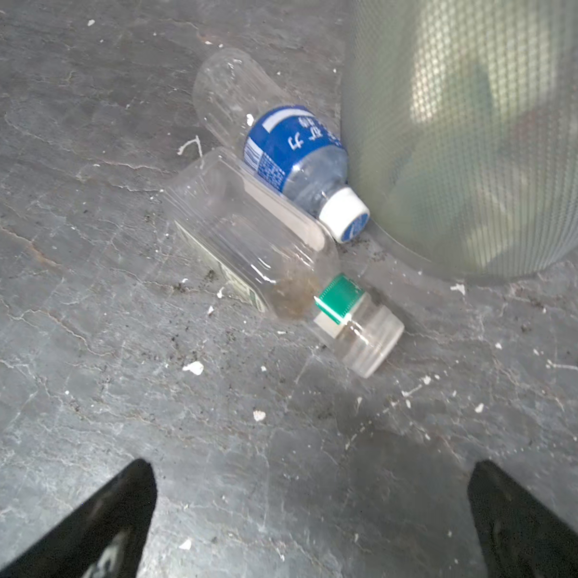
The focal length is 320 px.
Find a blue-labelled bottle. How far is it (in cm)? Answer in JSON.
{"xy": [291, 151], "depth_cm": 20.9}
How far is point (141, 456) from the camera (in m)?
0.19
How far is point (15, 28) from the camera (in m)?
0.34
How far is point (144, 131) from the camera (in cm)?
29.1
